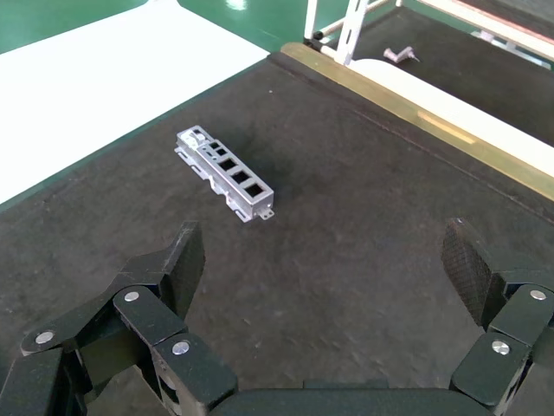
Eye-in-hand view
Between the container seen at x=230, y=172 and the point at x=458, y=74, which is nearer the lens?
the container seen at x=230, y=172
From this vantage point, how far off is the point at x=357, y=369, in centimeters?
~28.6 cm
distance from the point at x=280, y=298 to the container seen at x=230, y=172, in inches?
~4.9 in
